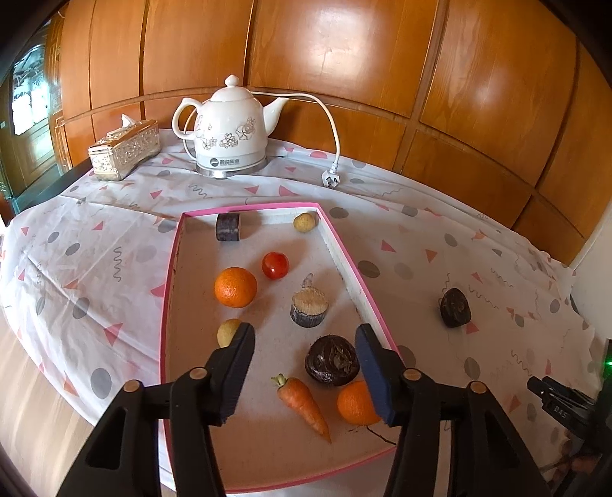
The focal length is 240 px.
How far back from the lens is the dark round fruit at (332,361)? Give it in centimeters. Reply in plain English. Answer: The depth of the dark round fruit at (332,361) is 17.3 centimeters.
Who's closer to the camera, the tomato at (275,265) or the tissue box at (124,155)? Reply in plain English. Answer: When the tomato at (275,265) and the tissue box at (124,155) are compared by distance to the camera, the closer is the tomato.
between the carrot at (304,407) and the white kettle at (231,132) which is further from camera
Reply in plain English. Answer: Out of the carrot at (304,407) and the white kettle at (231,132), the one further from the camera is the white kettle.
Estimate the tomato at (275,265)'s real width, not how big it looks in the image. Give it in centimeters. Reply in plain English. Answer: The span of the tomato at (275,265) from edge to edge is 2.9 centimeters.
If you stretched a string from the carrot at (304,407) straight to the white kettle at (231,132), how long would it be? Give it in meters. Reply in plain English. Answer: Between the carrot at (304,407) and the white kettle at (231,132), the distance is 0.414 meters.
